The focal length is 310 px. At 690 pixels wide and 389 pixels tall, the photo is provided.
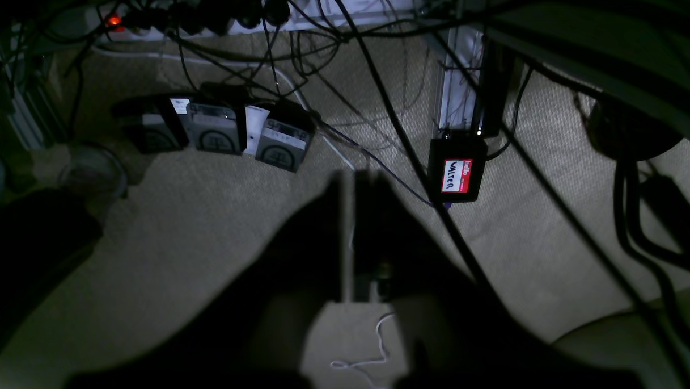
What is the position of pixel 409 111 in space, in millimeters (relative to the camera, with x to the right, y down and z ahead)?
(124, -159, 584)

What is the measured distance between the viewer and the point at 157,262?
0.83 m

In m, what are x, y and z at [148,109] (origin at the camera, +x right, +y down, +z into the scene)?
(-0.355, -0.153, 0.570)

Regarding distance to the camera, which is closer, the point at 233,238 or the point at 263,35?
the point at 263,35

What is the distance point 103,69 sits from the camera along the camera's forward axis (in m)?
0.56

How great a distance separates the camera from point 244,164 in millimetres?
659

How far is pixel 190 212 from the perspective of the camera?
0.73m

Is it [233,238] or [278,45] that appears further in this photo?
[233,238]

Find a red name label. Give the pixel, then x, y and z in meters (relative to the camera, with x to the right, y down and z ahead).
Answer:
(457,176), at (0.218, -0.035, 0.589)

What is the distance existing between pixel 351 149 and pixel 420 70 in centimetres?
20.1

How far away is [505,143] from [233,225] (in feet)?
2.10

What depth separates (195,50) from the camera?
1.809 feet

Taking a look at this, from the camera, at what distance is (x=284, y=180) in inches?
26.57

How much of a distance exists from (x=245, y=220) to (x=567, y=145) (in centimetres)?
72.7

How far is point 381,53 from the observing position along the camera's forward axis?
528 millimetres

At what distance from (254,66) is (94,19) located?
22.4cm

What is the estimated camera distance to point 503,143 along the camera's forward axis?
630 mm
